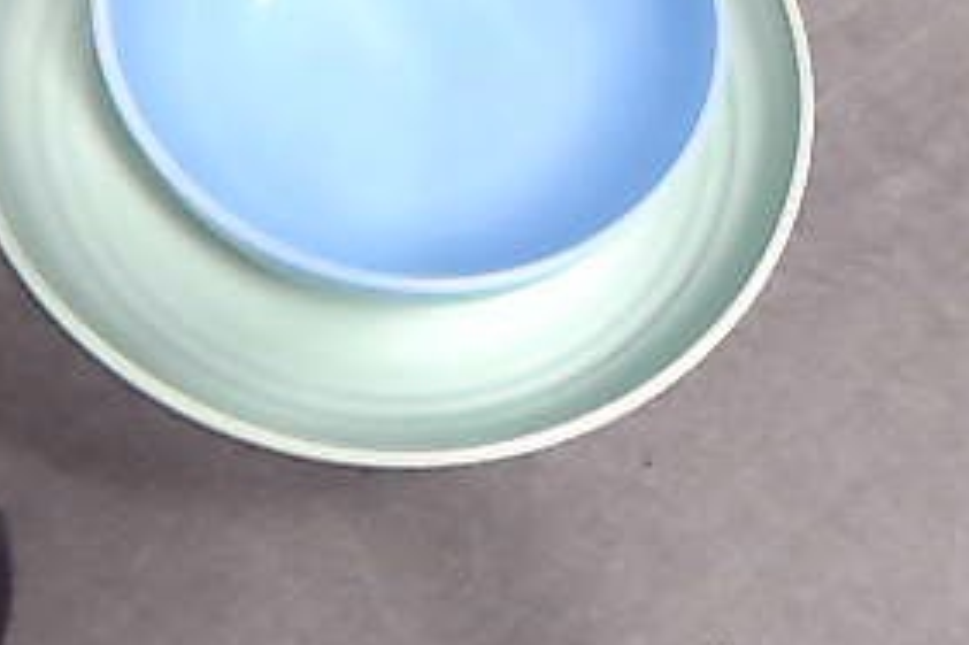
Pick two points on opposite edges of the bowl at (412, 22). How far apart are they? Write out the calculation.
True span ≈ 14.1 cm
Opposite edges: (94, 20), (718, 20)
Apparent span = 718 − 94 = 624 px
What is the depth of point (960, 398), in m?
0.382
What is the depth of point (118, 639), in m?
0.322
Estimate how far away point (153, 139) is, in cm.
33.8
